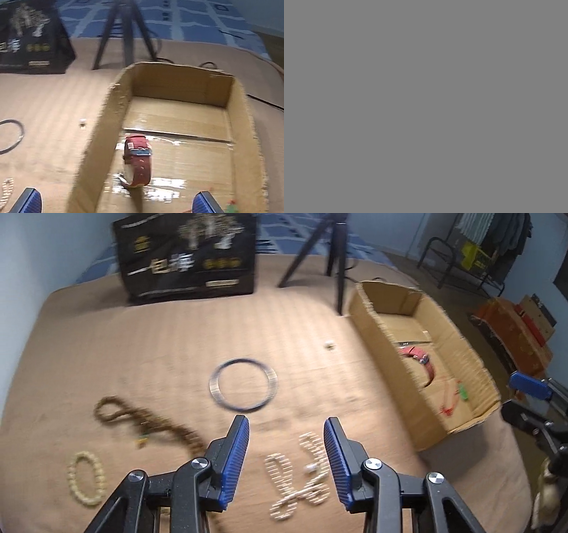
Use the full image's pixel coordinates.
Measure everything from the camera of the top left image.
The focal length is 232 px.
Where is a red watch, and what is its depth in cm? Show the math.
Pixel: (138, 164)
Edge pixels: (134, 188), (139, 133)
Apparent size = sqrt((139 - 134)**2 + (188 - 133)**2) = 55 px
Real size ~ 5.8 cm
Distance from the camera = focal length * real size / apparent size = 232 * 5.8 / 55 = 24.5 cm
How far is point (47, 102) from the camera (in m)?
0.40
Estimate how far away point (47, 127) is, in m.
0.35
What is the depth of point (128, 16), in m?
0.34
